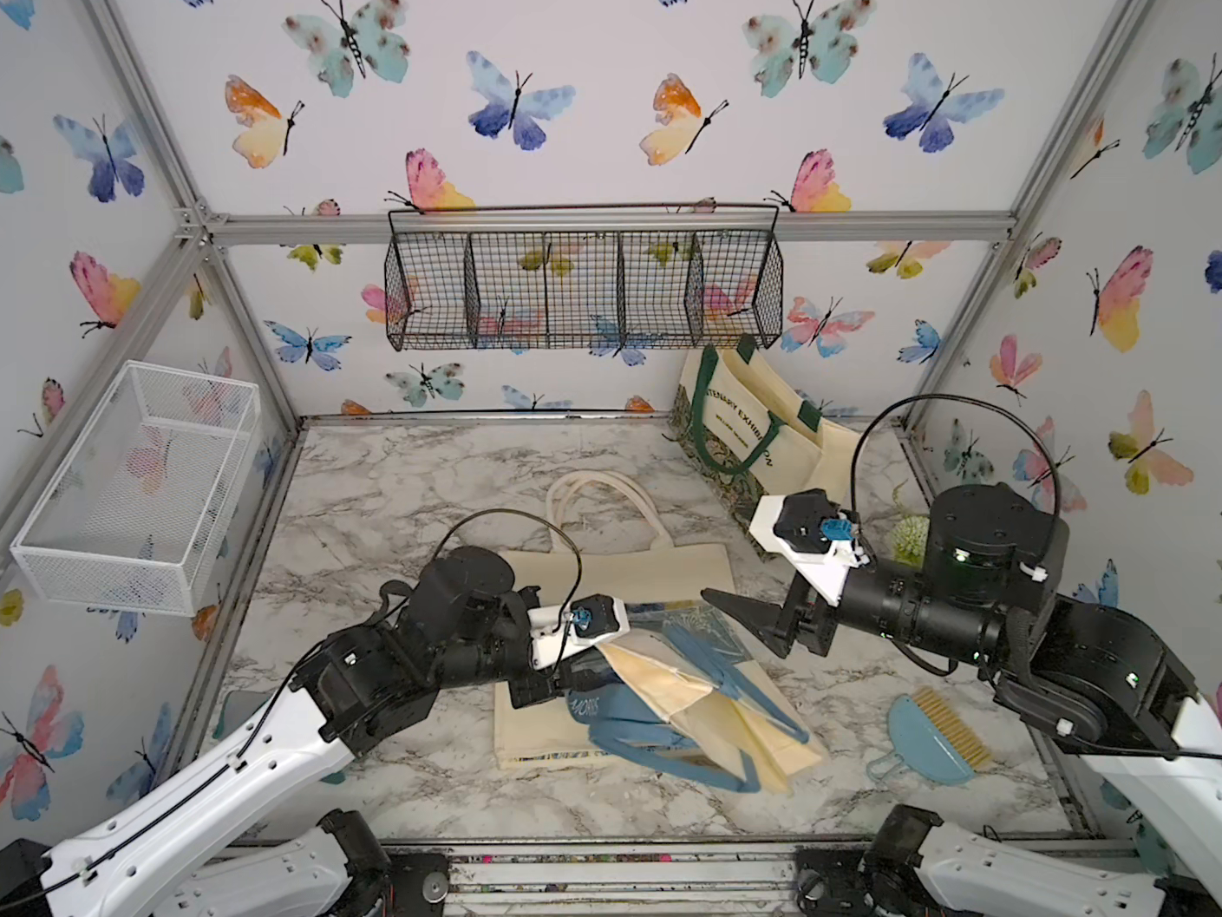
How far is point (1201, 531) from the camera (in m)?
0.66
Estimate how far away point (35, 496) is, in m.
0.62
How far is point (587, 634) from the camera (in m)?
0.54
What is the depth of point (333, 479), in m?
1.16
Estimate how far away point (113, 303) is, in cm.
82.0
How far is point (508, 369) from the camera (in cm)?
119.0
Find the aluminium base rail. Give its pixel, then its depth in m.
(846, 887), 0.750 m
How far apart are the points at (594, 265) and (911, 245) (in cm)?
49.1
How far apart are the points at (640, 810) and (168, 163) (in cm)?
103.9
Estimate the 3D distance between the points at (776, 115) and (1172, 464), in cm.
62.5
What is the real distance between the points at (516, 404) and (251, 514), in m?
0.52
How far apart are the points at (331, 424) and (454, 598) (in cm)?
89.1
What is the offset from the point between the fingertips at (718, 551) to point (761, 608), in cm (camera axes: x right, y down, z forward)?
1.5, 3.5, -7.0
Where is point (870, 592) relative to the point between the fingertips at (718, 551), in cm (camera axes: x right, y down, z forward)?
8.8, 2.0, -8.8
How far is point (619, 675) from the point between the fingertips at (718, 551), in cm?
14.4
